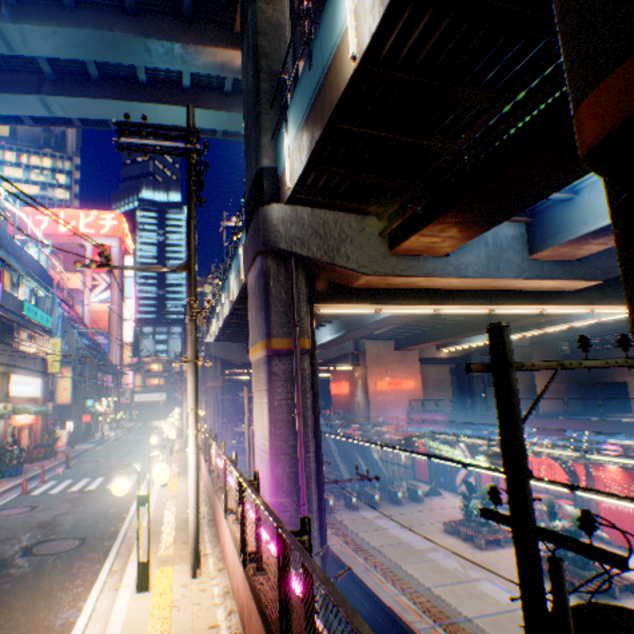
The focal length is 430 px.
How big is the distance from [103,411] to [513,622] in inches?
1645

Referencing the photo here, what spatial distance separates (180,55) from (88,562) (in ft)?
84.8

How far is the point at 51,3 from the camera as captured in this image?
22092mm

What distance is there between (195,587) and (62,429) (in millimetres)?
28117

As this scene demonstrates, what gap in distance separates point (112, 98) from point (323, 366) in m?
31.9

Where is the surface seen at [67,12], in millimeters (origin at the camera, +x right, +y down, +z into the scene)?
(-13425, -16298, 22224)

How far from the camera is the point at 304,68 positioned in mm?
11217

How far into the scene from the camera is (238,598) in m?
6.54

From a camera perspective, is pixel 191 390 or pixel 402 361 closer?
pixel 191 390

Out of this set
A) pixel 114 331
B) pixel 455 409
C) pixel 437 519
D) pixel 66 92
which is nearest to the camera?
pixel 66 92

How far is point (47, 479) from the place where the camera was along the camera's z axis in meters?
20.2

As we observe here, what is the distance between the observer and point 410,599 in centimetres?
1957

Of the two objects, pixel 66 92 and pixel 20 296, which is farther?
pixel 66 92

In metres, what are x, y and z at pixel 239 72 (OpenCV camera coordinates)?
(-4.84, -14.99, 26.23)

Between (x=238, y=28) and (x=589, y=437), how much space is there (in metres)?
27.5

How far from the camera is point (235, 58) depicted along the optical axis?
2507 cm

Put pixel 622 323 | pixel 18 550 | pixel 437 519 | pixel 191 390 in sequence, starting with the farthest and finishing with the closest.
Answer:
pixel 622 323
pixel 437 519
pixel 18 550
pixel 191 390

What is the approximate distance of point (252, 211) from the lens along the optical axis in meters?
14.8

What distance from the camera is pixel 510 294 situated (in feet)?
56.4

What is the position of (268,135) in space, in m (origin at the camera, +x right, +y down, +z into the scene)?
(-1.68, -6.17, 14.57)

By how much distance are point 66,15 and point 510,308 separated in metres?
26.8

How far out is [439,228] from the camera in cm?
1254

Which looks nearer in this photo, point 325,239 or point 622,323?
point 325,239
